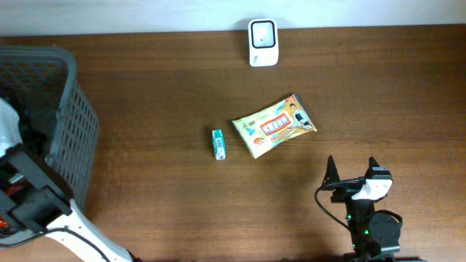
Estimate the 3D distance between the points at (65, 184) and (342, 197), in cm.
54.8
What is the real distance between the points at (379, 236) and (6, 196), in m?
0.62
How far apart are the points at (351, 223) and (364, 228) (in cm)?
7.3
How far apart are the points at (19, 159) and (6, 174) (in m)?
0.05
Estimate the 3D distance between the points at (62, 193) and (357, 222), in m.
0.56
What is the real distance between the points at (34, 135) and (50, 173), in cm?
27.7
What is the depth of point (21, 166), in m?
0.52
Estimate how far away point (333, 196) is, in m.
0.74
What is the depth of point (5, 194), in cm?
51.4
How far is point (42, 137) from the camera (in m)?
0.83
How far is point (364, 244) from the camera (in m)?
0.64
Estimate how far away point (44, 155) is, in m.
0.83
